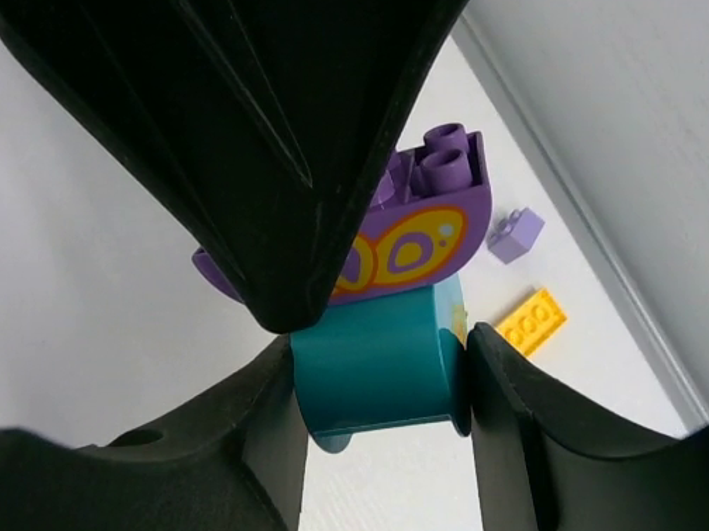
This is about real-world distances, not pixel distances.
* **point (640, 336) ↔ point (694, 34) distance:** 0.24 m
* **larger camera distance point (232, 233) or point (594, 389):** Point (594, 389)
* **estimated depth of point (694, 34):** 0.38 m
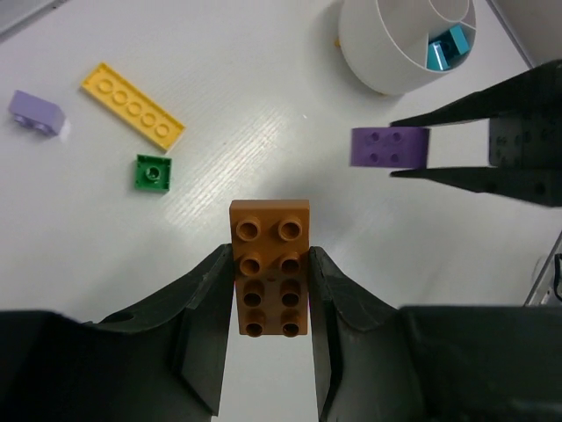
* **point (302, 136) ↔ point (282, 38) distance:** 0.12 m
* **larger camera distance point (82, 232) or point (302, 136):** Point (302, 136)
* **estimated depth of point (327, 341):** 0.08 m
